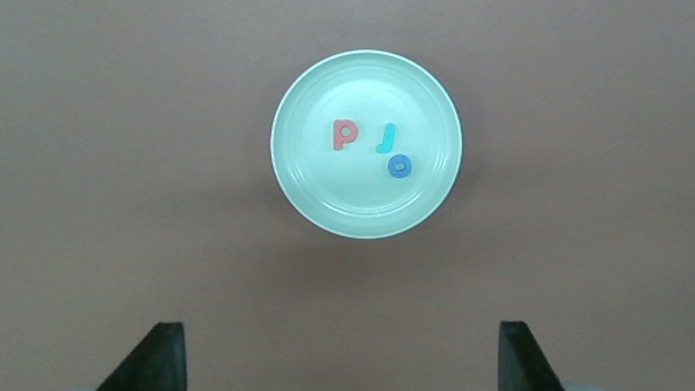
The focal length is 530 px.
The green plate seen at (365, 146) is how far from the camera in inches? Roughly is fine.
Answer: Approximately 22 inches.
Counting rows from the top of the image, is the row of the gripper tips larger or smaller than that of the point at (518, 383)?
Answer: Smaller.
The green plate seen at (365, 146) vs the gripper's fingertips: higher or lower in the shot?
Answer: Higher.
